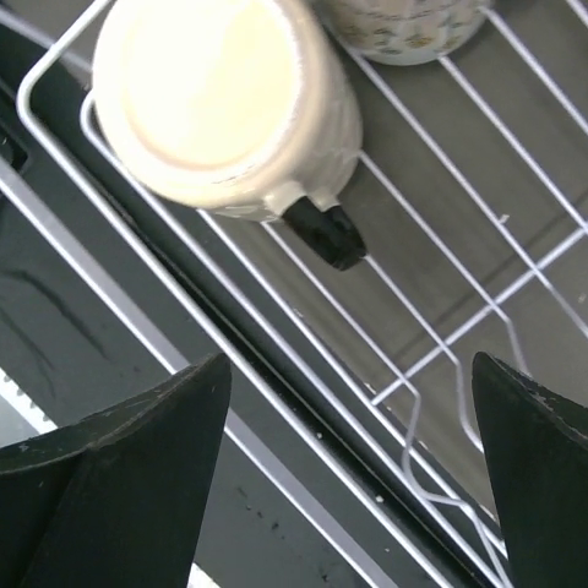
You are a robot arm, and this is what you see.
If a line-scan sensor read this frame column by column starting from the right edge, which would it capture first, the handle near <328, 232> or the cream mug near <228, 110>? the handle
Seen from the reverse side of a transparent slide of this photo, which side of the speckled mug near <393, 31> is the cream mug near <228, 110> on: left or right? right
